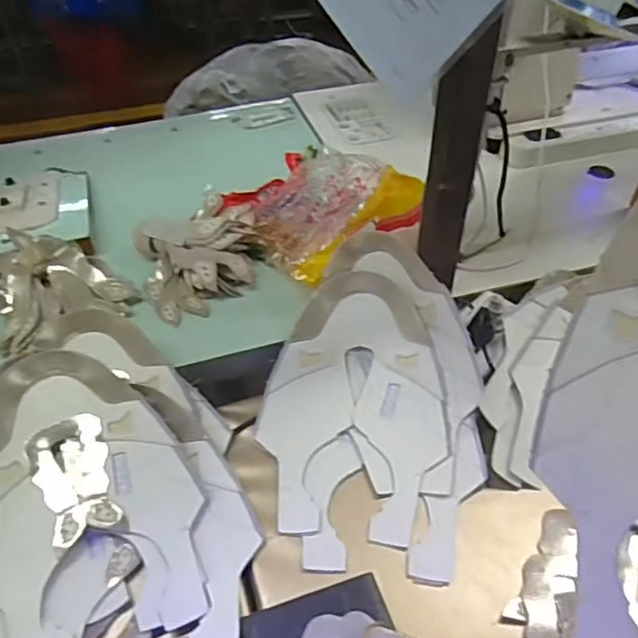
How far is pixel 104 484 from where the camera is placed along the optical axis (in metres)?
0.50

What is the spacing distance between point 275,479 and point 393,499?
102 mm

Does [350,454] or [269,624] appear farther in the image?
[350,454]

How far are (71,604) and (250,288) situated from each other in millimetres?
345

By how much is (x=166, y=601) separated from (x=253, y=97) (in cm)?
101.5

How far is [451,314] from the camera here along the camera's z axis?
561mm

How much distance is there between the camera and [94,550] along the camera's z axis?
484 mm

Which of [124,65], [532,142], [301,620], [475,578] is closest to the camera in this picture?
[301,620]

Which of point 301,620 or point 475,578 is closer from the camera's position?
point 301,620

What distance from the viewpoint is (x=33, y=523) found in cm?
47.9

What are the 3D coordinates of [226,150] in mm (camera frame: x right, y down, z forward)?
(-141, -256, 933)

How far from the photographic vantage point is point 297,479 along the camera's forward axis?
1.727 feet

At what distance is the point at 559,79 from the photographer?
33.25 inches

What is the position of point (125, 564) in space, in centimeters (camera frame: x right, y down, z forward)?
(-15.1, 19.0, 47.6)

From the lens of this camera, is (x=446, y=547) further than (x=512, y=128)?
No

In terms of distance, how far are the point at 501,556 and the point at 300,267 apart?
0.32 m

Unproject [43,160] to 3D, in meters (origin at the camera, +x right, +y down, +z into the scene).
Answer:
(-0.392, -0.226, 0.873)

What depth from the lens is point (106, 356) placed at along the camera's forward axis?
57.4 cm

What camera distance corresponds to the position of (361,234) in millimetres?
604

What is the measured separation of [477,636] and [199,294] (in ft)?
1.35

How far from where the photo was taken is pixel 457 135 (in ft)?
1.58

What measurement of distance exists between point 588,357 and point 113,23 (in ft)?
8.41

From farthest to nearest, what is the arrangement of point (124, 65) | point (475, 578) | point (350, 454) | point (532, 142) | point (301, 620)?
point (124, 65), point (532, 142), point (350, 454), point (475, 578), point (301, 620)
